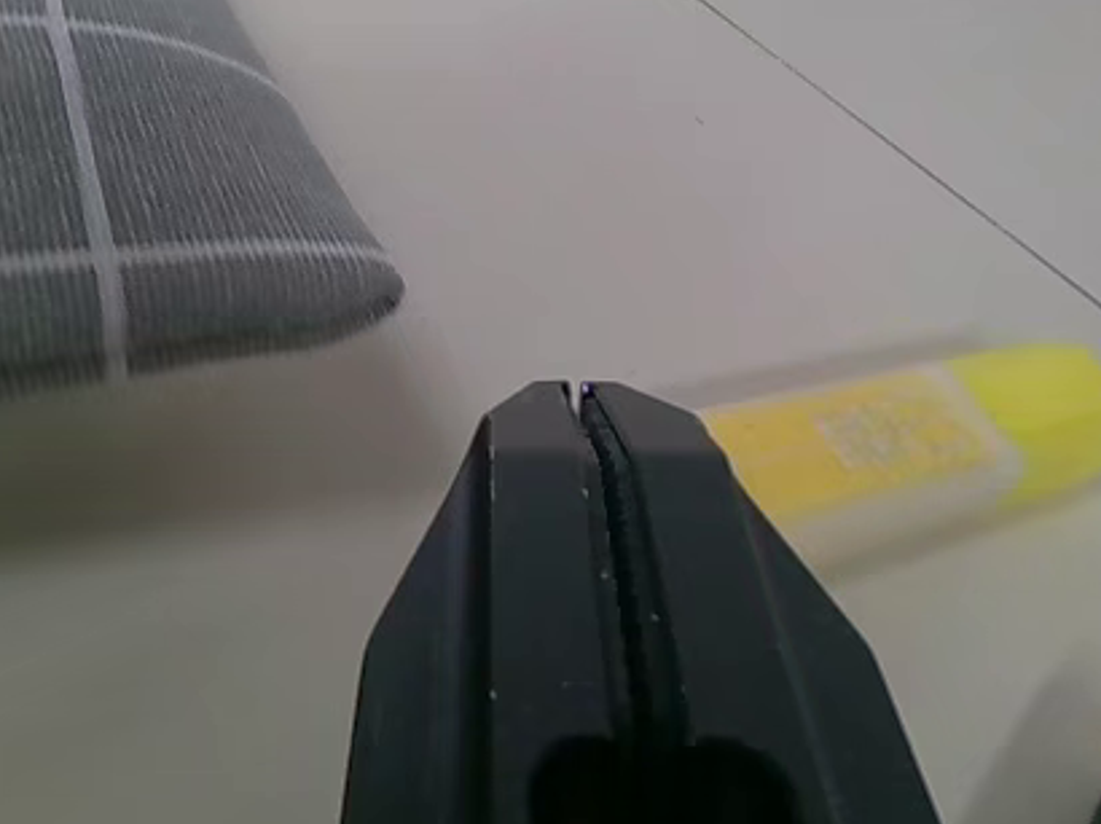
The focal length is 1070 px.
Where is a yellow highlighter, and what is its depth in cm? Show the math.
Location: (866, 465)
Endpoints: (906, 368), (939, 528)
Size in the image = √((939 − 906)² + (528 − 368)²) = 163 px
Real size ≈ 2.6 cm
Distance from the camera = focal length × real size / size in the image = 1070 × 2.6 / 163 = 17.1 cm
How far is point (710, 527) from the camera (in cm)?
7.0
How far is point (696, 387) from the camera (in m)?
0.17
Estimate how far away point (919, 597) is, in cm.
15.3
